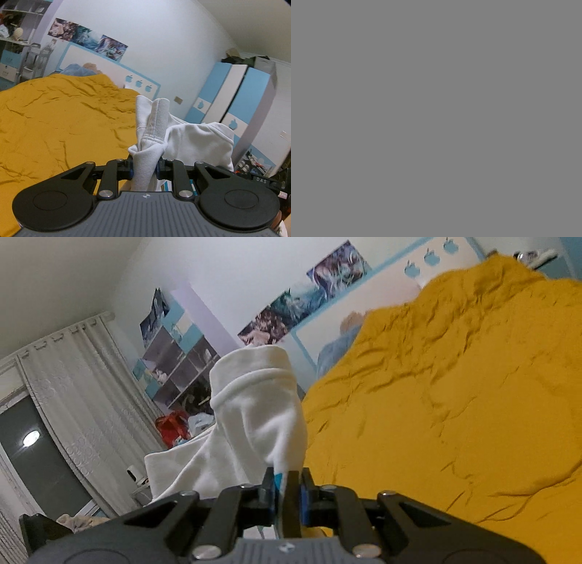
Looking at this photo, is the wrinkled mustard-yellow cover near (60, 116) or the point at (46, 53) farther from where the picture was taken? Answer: the point at (46, 53)
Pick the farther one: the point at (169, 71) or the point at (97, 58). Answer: the point at (169, 71)
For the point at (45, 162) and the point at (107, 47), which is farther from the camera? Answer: the point at (107, 47)
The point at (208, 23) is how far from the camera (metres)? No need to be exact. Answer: approximately 1.9 metres
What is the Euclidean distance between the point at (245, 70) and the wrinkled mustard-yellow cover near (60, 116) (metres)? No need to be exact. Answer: approximately 2.4 metres
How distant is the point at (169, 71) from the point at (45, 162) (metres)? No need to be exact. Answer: approximately 2.1 metres
